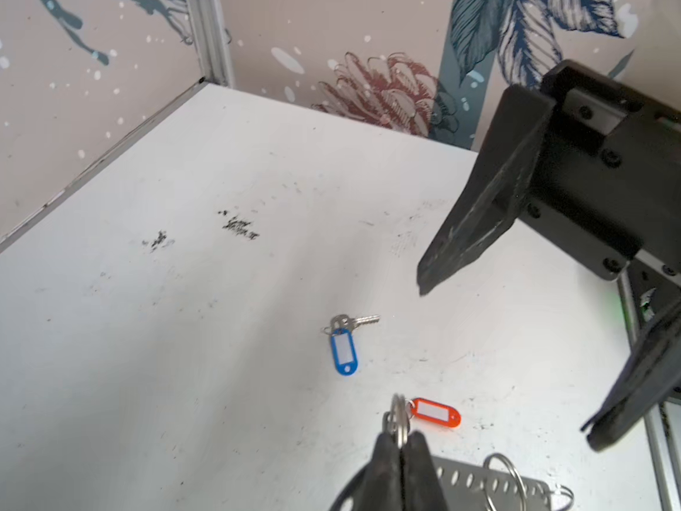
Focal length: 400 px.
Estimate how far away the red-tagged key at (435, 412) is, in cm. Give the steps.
Physical span ~ 4.9 cm
Opposite edges: (411, 405), (461, 420)
Apparent span = sqrt((461 - 411)**2 + (420 - 405)**2) = 52 px
Depth = focal length * physical span / apparent span = 400 * 4.9 / 52 = 37.7 cm
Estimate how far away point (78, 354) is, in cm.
37.5
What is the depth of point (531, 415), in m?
0.388
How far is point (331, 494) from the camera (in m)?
0.324
